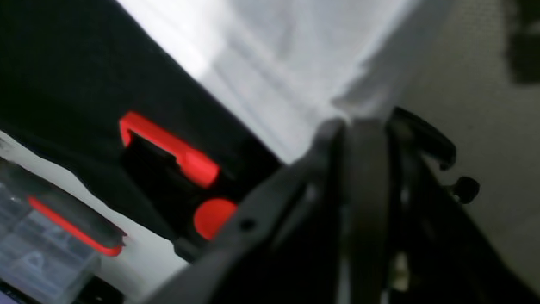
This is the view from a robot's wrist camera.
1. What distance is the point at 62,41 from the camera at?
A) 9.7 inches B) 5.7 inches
A
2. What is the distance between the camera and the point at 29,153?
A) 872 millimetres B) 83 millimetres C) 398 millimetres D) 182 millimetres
C
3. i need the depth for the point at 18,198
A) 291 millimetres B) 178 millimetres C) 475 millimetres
C
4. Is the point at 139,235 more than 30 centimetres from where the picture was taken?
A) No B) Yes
B
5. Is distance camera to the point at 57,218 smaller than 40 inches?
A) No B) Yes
B
